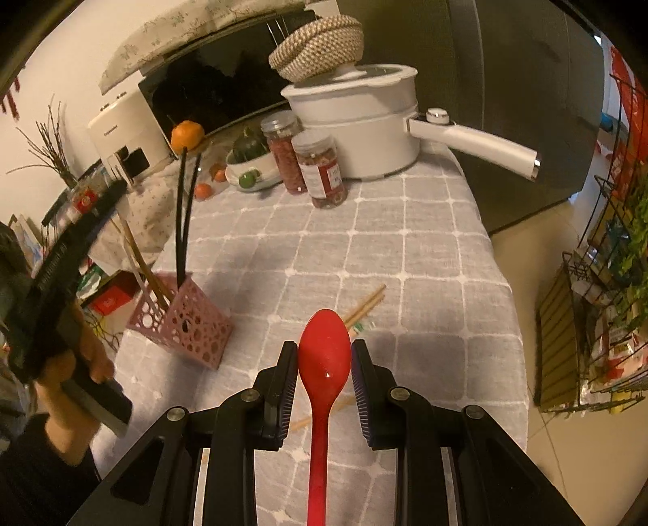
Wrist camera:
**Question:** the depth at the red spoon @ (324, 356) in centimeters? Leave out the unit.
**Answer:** 11.0

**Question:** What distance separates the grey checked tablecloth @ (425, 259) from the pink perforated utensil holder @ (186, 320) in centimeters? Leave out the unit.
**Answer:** 27.5

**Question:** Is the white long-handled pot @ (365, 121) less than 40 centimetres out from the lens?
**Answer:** yes

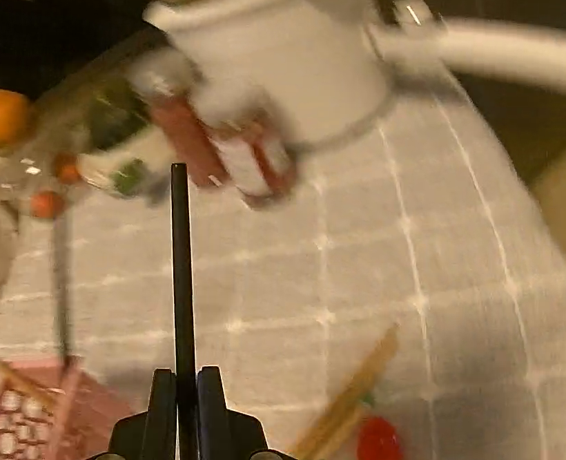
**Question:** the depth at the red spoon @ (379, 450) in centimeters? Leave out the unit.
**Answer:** 22.5

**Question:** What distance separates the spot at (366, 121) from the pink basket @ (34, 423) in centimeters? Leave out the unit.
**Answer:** 40.8

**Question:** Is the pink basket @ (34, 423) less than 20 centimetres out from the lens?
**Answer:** no

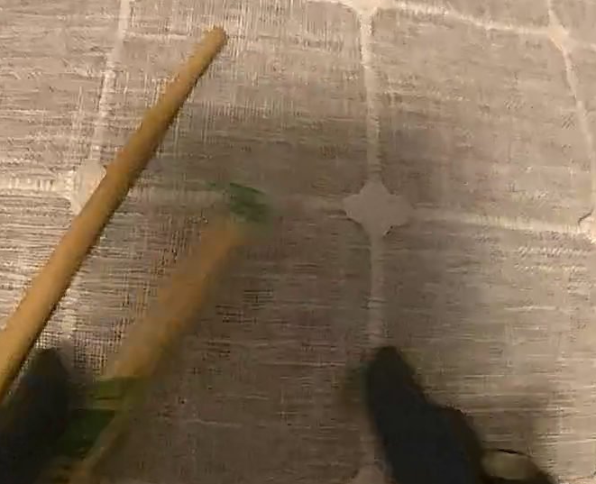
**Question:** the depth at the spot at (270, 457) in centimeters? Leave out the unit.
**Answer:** 11.6

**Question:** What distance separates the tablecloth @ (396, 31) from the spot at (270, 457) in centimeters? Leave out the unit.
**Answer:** 12.1

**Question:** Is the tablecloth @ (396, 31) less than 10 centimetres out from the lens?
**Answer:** no

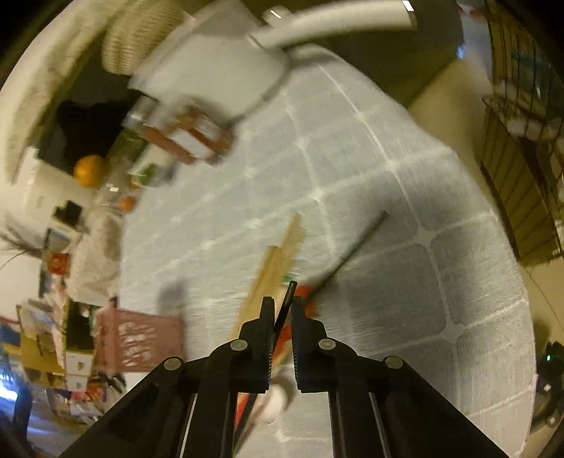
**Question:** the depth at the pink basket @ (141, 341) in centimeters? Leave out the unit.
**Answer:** 17.8

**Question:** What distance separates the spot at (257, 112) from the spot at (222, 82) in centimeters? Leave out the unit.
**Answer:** 7.4

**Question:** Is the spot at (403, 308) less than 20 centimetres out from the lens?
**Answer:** yes

